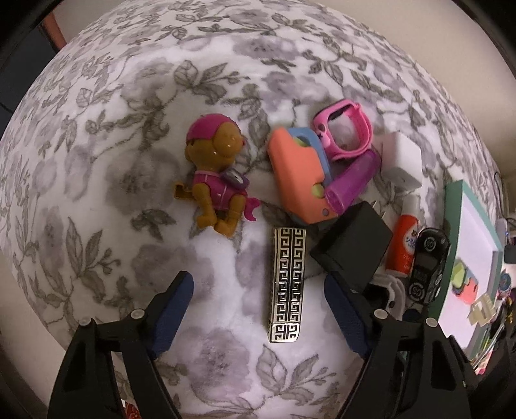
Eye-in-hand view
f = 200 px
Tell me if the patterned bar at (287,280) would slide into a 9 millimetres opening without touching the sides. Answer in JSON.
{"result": false}
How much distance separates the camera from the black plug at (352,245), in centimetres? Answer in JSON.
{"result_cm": 11.5}
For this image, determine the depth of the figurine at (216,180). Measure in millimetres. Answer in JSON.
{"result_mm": 116}
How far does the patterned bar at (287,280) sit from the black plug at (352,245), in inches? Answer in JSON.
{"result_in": 1.9}
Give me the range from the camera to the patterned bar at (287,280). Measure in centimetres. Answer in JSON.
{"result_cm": 12.2}
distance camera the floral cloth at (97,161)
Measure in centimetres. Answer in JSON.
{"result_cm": 13.0}
